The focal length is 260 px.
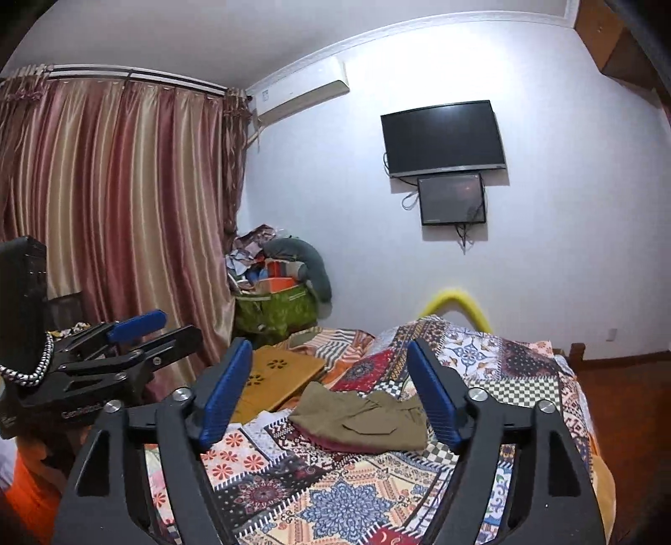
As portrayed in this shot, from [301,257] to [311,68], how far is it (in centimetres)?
151.2

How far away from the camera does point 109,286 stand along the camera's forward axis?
3.853 feet

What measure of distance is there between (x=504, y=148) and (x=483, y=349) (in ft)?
3.97

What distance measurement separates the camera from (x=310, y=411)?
0.56 m

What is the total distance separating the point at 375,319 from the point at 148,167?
1.97 meters

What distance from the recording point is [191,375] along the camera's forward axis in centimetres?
148.4

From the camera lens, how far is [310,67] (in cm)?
151.6

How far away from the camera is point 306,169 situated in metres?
1.88

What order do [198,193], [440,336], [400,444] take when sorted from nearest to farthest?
[400,444] < [440,336] < [198,193]

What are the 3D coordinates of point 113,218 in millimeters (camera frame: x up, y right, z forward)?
(379, -1362, 1196)

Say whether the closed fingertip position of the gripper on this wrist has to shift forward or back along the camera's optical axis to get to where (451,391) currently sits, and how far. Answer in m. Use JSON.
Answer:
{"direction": "back", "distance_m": 0.054}

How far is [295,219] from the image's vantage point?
202.2cm

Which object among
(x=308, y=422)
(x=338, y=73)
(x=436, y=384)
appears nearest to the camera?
(x=436, y=384)

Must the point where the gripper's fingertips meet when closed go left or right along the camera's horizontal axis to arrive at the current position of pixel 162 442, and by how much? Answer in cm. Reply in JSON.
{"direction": "left", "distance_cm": 4.7}

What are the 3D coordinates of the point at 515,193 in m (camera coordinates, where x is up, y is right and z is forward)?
(0.496, 1.090, 1.157)

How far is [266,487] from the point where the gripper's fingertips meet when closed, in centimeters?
42.2

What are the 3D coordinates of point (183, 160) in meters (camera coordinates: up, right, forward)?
(0.908, -1.114, 1.628)

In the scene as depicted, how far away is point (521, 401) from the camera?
1.472 ft

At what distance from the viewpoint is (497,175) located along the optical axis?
1191mm

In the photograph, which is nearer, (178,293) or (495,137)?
(495,137)

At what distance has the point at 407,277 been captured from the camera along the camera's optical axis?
1637mm

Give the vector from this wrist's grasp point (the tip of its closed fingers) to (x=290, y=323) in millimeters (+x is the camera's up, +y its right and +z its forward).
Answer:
(-276, -255, 1624)

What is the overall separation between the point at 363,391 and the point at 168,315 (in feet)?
4.55

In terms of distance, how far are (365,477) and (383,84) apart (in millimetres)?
2021

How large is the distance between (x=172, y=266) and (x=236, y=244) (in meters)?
0.63

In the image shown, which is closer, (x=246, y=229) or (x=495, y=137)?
(x=495, y=137)
